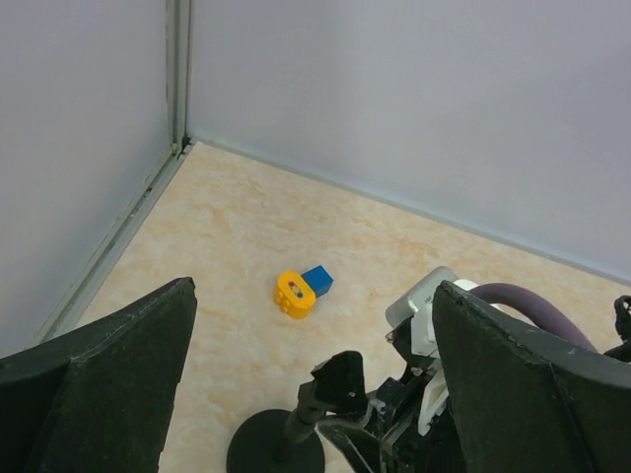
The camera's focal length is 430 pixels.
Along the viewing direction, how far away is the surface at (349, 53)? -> 64.7 cm
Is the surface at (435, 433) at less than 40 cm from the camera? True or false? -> true
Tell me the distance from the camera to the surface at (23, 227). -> 44.4 cm
